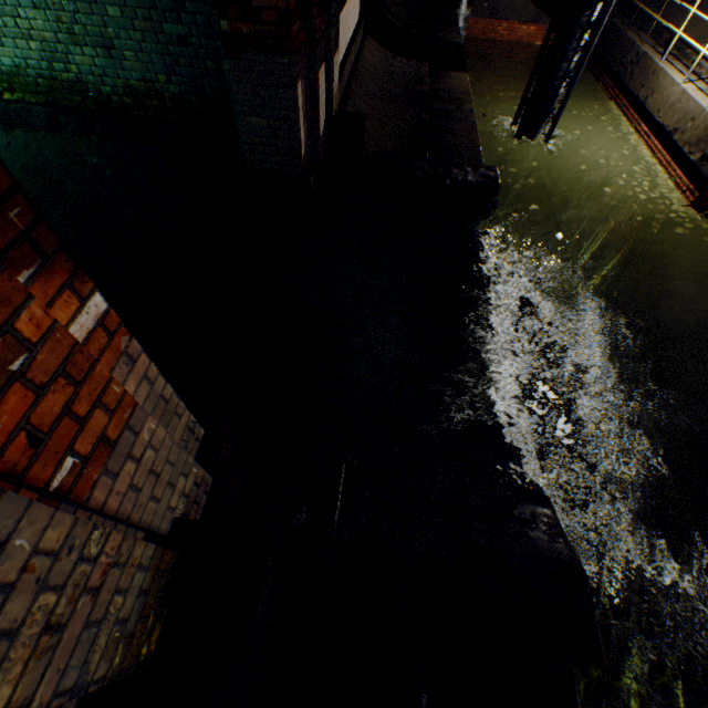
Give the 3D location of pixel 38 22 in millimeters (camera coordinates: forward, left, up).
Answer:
(3816, 3405, 3572)

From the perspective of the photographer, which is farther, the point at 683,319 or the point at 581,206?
the point at 581,206

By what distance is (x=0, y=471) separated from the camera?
834 mm

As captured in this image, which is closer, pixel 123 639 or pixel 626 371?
pixel 123 639

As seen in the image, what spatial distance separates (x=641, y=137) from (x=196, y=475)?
12050 mm

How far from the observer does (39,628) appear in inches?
34.4

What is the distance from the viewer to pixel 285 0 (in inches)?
115

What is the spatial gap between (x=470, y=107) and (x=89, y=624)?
800 centimetres

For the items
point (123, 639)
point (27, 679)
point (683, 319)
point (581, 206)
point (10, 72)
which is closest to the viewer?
point (27, 679)

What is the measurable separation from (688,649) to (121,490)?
379 inches

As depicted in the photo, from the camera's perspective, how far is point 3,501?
734mm

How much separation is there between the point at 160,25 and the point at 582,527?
10557mm

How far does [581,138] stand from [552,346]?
7.33m

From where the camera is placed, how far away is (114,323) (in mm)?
1349

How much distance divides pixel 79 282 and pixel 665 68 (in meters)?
12.6

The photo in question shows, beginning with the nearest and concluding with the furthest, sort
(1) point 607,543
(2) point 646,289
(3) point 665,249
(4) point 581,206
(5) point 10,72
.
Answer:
(5) point 10,72, (1) point 607,543, (3) point 665,249, (2) point 646,289, (4) point 581,206

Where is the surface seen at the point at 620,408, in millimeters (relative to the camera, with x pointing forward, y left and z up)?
(8953, -6729, -1385)

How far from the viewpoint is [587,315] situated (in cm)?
960

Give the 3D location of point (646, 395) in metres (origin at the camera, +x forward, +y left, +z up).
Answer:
(9.08, -7.50, -1.06)

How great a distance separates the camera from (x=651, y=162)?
8.12 metres

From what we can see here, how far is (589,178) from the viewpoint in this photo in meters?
10.7

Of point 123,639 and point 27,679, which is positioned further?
point 123,639

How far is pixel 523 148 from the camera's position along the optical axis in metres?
8.60
